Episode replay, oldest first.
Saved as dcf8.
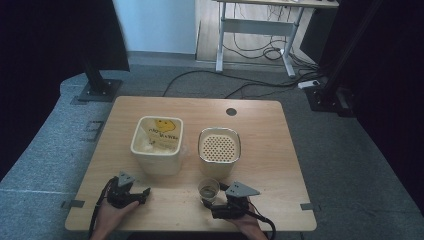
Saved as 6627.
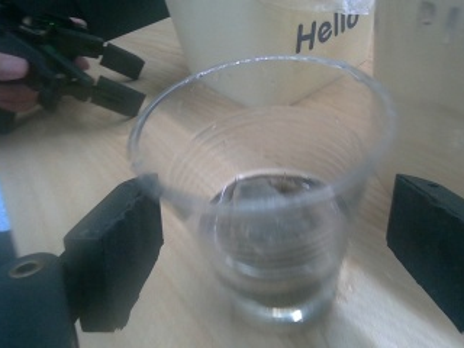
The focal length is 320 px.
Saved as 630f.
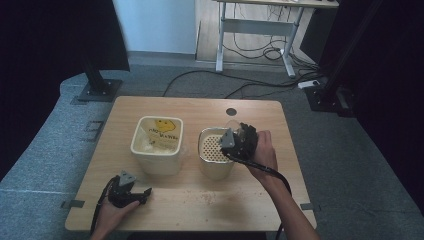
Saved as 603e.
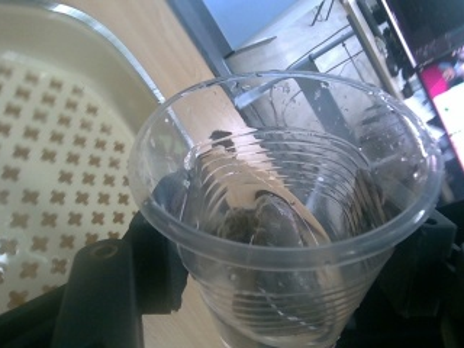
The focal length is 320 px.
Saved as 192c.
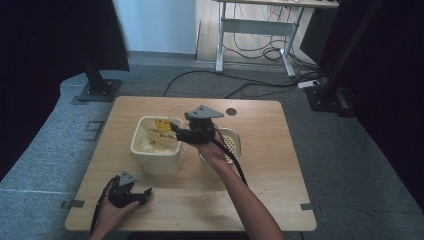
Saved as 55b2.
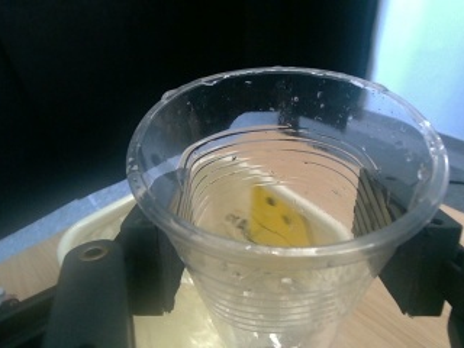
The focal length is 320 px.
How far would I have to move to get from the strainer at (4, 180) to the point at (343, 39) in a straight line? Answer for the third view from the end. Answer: 71.3 inches
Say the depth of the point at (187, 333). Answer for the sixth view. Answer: 11.9 inches
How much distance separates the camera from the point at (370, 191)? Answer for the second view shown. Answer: 6.8 inches
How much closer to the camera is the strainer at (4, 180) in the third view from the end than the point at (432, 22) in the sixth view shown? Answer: 49.9 inches
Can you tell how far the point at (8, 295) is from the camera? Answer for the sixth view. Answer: 14.1 inches
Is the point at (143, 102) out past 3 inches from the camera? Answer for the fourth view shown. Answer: yes
